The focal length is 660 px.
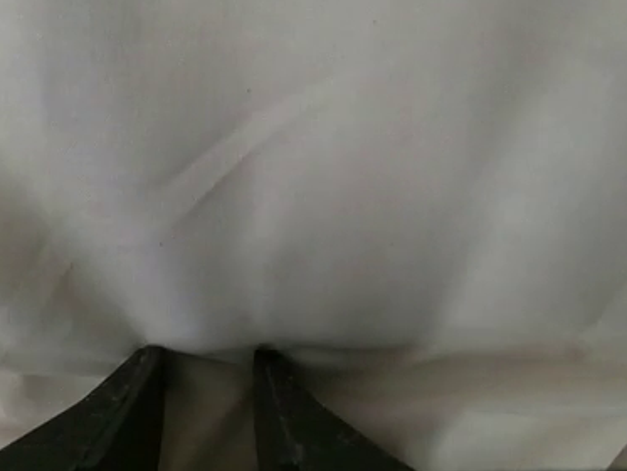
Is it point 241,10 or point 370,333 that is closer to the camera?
point 241,10

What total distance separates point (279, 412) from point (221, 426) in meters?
0.057

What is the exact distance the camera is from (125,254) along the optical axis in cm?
13.7

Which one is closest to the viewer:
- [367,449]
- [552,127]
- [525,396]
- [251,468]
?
[367,449]

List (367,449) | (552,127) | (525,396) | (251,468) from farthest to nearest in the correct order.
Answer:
1. (251,468)
2. (525,396)
3. (552,127)
4. (367,449)

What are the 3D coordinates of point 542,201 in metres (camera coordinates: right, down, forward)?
(0.038, -0.005, 0.116)

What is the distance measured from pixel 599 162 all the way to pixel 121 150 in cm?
8.3

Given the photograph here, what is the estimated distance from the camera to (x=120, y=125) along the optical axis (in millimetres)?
123

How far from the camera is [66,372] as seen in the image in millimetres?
156

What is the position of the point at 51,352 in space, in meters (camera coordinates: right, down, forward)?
(-0.064, 0.028, 0.152)

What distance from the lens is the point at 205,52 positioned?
0.116 metres

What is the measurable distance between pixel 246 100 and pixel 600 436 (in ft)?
0.310

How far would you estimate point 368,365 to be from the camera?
0.469ft

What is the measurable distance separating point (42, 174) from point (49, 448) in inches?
2.60

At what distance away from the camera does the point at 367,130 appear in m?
0.118

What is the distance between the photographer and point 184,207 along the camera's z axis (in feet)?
0.426

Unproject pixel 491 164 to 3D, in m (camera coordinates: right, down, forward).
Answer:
(0.030, -0.012, 0.116)

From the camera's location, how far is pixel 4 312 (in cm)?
14.7

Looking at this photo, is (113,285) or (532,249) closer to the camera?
(532,249)

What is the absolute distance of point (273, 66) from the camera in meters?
0.116

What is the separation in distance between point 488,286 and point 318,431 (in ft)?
0.161

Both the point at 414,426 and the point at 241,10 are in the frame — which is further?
the point at 414,426

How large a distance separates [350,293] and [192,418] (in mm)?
51
